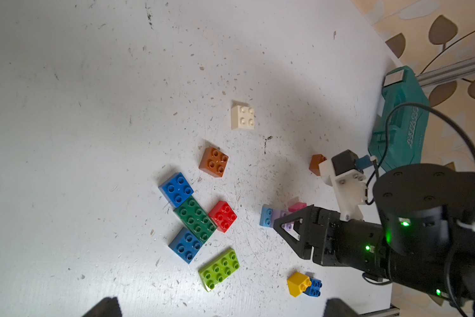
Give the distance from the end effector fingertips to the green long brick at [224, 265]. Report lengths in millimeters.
approximately 232 mm

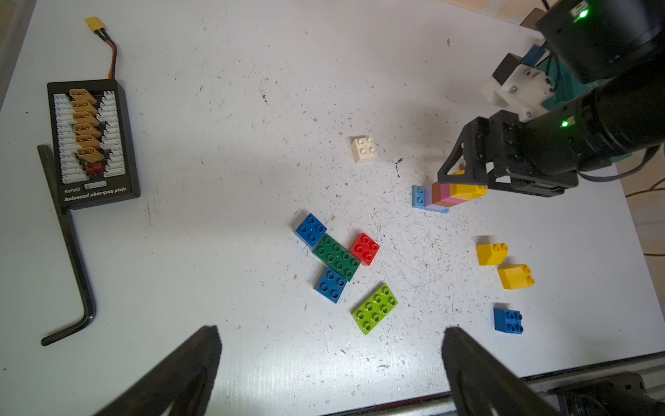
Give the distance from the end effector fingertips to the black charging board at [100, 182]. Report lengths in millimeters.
approximately 321 mm

